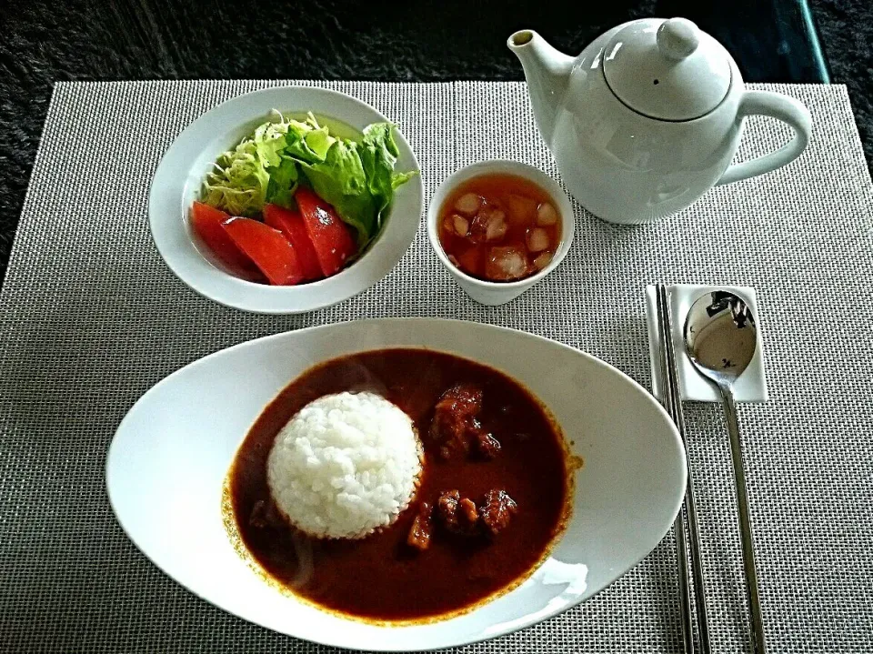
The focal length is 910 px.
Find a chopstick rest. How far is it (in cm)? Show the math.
Location: (684, 364)
Opposite edges: (646, 286), (753, 401)
Size in pixels = √((753 − 646)² + (401 − 286)²) = 157 px
Real size ≈ 8.8 cm
Depth = focal length × real size / size in pixels = 910 × 8.8 / 157 = 51.0 cm
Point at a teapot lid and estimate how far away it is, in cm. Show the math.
Location: (667, 69)
Opposite edges: (603, 55), (729, 83)
Size in pixels = √((729 − 603)² + (83 − 55)²) = 129 px
Real size ≈ 6.3 cm
Depth = focal length × real size / size in pixels = 910 × 6.3 / 129 = 44.4 cm
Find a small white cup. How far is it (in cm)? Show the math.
Location: (480, 285)
Opposite edges: (476, 301), (518, 161)
Size in pixels = √((518 − 476)² + (301 − 161)²) = 146 px
Real size ≈ 8.0 cm
Depth = focal length × real size / size in pixels = 910 × 8.0 / 146 = 49.9 cm
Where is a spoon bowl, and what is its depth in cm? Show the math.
Location: (720, 336)
Opposite edges: (717, 290), (725, 385)
Size in pixels = √((725 − 717)² + (385 − 290)²) = 95 px
Real size ≈ 5.3 cm
Depth = focal length × real size / size in pixels = 910 × 5.3 / 95 = 50.8 cm
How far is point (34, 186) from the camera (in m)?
0.565
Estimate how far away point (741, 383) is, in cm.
50.5
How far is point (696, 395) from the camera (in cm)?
49.8
